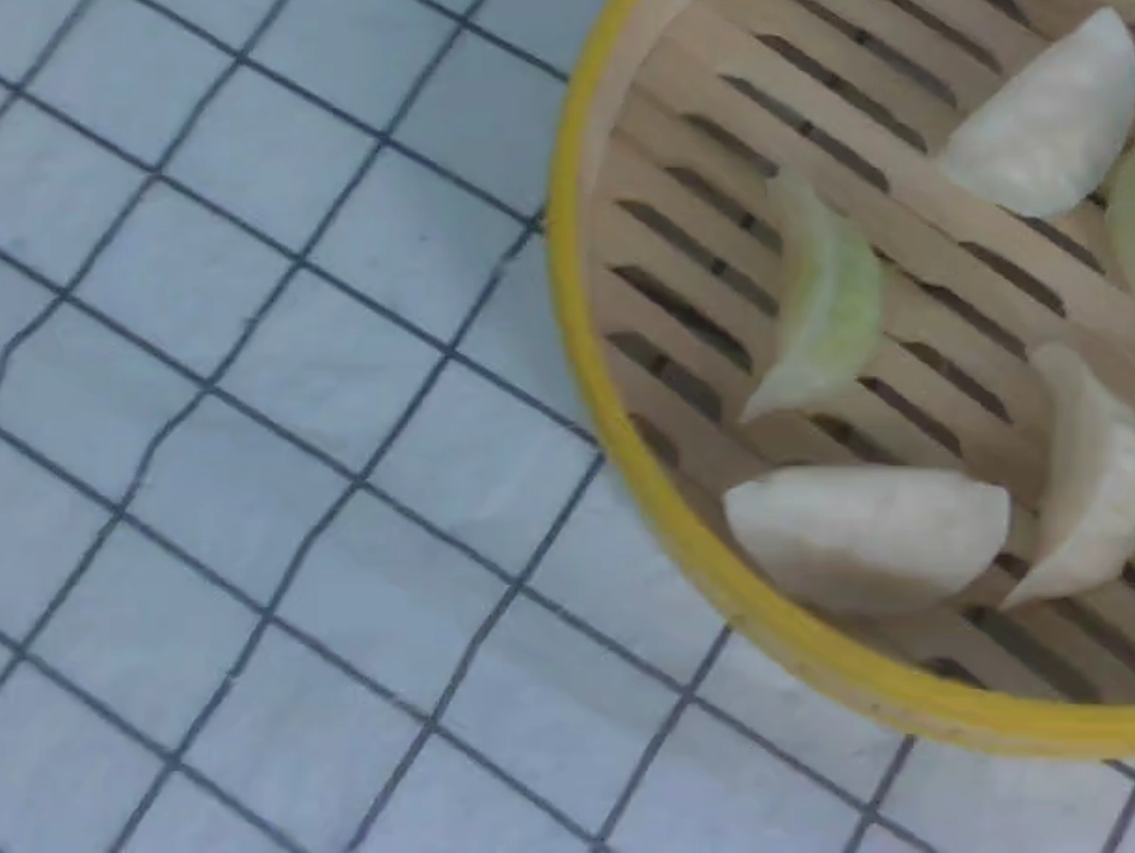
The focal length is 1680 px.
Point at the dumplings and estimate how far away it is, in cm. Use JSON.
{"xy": [1057, 116], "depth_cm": 40.5}
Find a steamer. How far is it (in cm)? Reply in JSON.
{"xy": [570, 257], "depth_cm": 36.9}
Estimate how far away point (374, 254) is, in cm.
44.4
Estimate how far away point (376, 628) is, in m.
0.411
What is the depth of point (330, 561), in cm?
41.8
